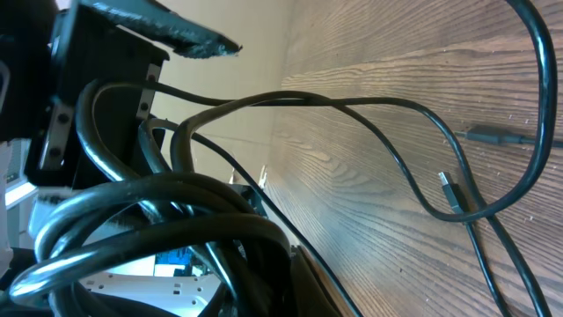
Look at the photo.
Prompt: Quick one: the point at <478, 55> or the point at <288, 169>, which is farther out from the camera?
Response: point at <288, 169>

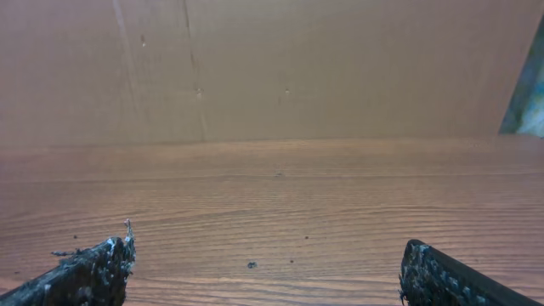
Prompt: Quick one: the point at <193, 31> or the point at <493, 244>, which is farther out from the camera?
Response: point at <193, 31>

